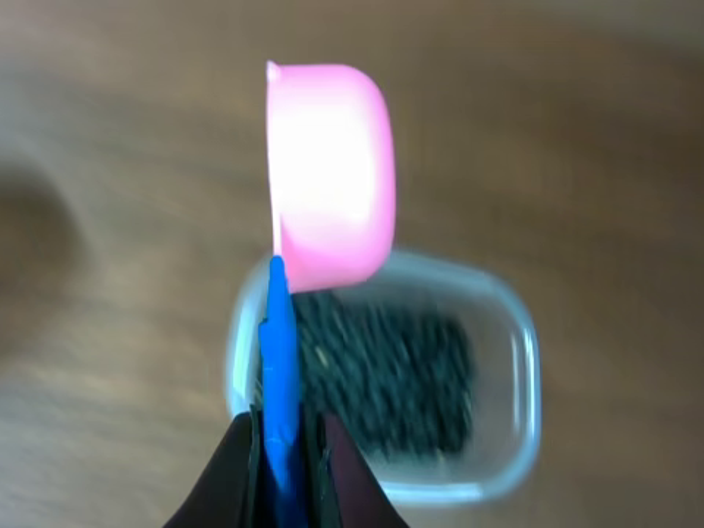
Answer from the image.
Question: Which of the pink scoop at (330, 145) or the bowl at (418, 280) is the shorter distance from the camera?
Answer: The pink scoop

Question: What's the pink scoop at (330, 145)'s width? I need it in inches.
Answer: 1.3 inches

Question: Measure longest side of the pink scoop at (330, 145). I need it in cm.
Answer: 6.3 centimetres

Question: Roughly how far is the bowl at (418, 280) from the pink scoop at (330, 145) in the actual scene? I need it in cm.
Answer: 15.3 centimetres

